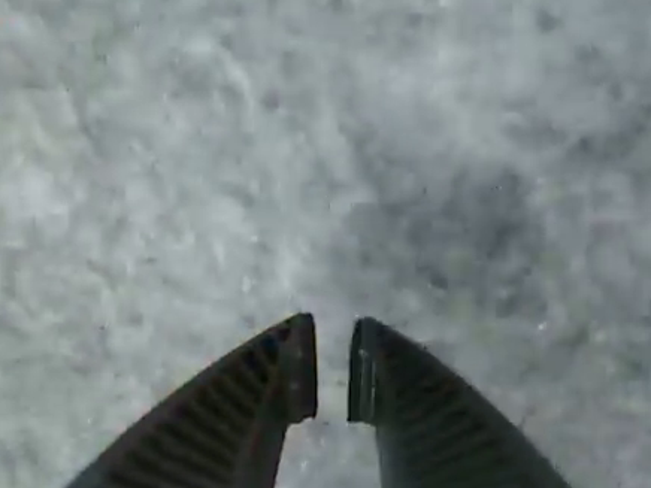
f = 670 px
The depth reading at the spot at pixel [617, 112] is 14 cm.
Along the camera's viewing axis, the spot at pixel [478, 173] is 14 cm out.
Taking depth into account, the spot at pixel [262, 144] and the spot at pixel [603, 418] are 10 cm apart.
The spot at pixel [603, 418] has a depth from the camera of 15 cm.
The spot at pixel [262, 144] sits 14 cm from the camera.
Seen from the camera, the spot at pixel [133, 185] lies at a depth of 14 cm.
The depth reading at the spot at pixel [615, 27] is 13 cm.
